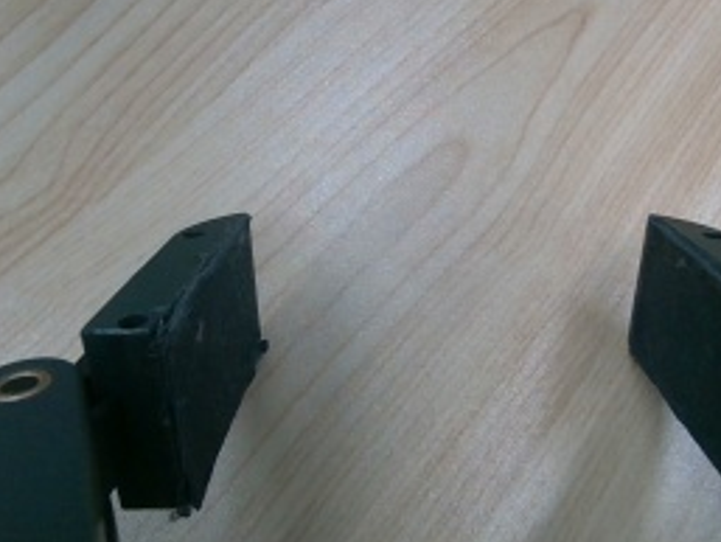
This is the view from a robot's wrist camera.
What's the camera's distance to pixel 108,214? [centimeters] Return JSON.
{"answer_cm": 12.0}

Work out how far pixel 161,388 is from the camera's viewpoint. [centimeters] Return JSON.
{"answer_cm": 6.7}

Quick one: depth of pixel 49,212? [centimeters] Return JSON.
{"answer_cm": 12.1}

